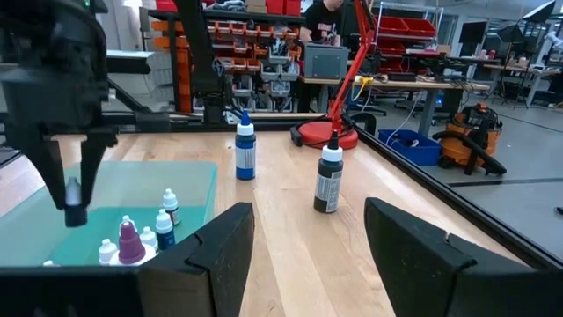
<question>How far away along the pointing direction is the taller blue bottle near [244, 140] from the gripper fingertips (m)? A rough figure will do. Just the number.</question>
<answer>0.34</answer>
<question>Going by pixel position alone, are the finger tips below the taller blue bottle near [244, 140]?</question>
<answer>yep</answer>
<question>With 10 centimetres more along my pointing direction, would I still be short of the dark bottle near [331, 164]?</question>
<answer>yep</answer>
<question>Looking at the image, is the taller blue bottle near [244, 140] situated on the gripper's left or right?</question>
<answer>left</answer>
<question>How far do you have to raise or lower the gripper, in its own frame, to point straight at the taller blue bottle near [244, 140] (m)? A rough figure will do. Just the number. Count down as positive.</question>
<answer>0.07</answer>
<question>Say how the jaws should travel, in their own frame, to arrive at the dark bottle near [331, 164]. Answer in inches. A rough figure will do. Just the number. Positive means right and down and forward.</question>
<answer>[2, 3, 10]</answer>
